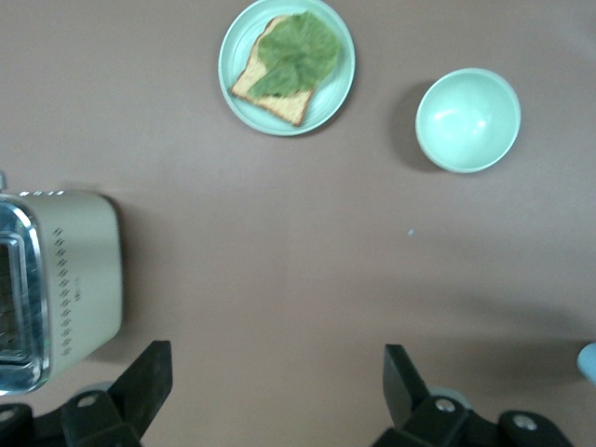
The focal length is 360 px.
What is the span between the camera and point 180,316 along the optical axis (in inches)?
23.79

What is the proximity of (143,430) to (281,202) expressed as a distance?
1.504 feet

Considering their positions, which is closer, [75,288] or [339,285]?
[75,288]

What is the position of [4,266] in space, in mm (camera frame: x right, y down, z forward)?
(-359, 48, 433)

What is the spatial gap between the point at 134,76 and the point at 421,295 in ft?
1.866

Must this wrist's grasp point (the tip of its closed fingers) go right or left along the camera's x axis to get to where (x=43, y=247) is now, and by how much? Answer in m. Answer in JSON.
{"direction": "left", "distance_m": 0.298}

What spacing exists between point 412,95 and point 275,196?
25.6cm

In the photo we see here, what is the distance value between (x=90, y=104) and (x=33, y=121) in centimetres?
10.3

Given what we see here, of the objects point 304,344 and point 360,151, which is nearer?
point 360,151

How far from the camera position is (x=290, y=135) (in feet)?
1.827

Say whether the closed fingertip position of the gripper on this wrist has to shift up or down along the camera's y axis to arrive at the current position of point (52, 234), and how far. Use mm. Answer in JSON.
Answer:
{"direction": "up", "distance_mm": 54}

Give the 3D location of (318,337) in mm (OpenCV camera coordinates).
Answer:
(28, 180, 589)

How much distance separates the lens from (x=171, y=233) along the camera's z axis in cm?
58.9

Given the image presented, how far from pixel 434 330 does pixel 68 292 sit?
0.532m

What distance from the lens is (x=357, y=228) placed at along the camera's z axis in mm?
565

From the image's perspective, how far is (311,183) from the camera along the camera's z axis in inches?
22.14

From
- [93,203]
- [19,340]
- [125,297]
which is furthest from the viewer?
[125,297]

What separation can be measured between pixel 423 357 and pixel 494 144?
34.2 cm

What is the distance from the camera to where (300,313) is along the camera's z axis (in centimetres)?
58.7

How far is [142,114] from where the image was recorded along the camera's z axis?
1.870 ft

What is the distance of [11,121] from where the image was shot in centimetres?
58.8

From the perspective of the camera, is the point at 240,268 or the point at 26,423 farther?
the point at 240,268

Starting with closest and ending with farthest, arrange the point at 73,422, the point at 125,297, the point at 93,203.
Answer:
the point at 73,422
the point at 93,203
the point at 125,297

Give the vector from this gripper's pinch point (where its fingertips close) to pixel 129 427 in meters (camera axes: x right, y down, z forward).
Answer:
(-0.031, -0.013, -0.077)

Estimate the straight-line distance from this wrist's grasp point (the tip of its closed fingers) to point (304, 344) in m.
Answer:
0.448

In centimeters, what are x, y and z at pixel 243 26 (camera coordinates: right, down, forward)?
(-8.5, -29.8, 53.1)

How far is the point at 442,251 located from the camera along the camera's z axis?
0.558m
